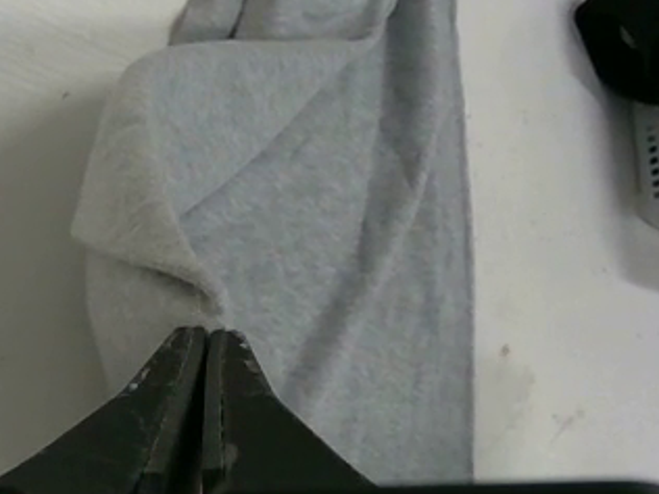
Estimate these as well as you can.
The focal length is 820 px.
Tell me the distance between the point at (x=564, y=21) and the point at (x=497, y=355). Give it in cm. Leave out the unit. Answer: 32.3
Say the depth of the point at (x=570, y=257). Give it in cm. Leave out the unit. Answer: 63.8
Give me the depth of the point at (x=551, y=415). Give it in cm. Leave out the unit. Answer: 57.4
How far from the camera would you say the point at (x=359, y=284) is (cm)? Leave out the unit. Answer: 45.2
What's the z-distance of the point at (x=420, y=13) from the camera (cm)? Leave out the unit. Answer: 52.9
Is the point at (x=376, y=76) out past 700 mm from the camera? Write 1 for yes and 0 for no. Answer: 0
